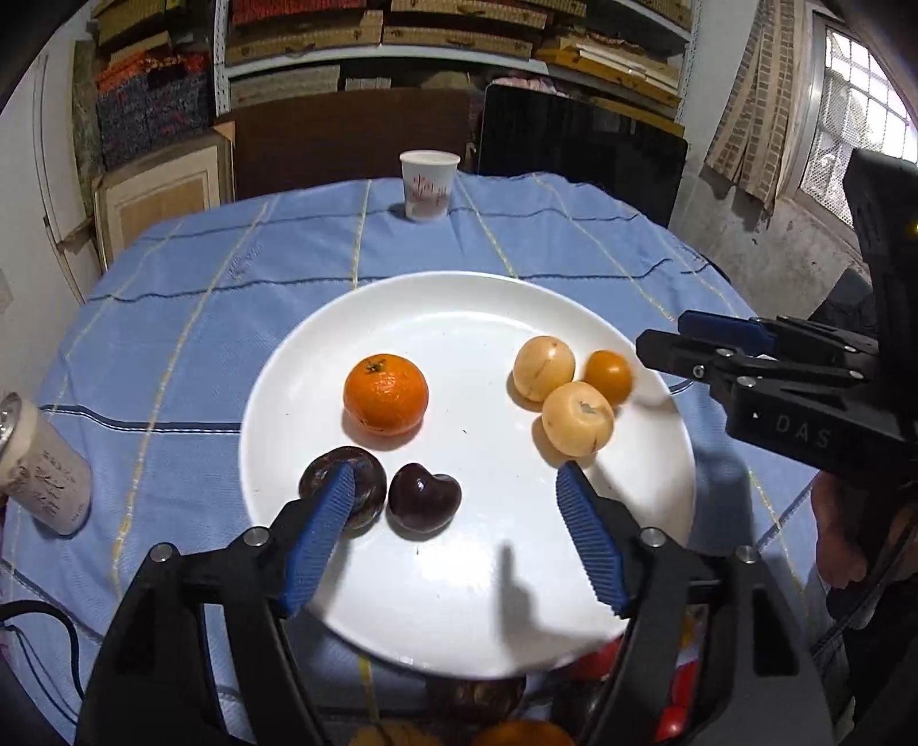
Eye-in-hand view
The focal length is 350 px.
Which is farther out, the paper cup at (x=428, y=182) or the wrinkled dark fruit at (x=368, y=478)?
paper cup
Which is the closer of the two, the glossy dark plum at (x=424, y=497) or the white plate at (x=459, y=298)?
glossy dark plum
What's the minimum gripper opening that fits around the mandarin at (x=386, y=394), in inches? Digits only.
1.8
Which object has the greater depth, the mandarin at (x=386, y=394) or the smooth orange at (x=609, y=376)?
smooth orange
